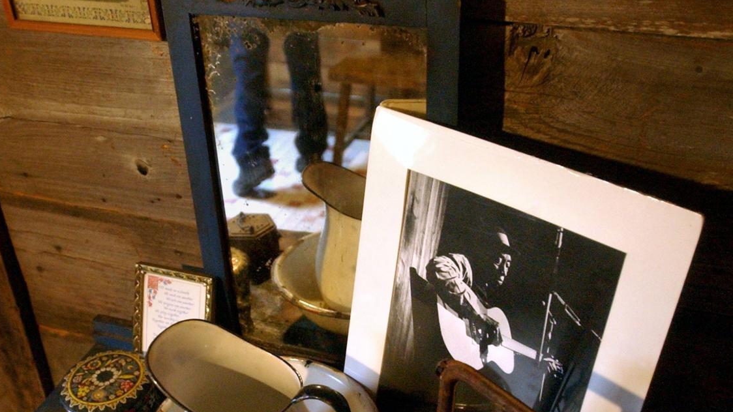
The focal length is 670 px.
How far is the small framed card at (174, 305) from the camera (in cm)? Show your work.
Edge pixels: (143, 263), (143, 354)
Real size ≈ 13.1 cm
Size in the image = 354 - 263 = 91 px
Depth = focal length * real size / size in the image = 670 * 13.1 / 91 = 96.5 cm
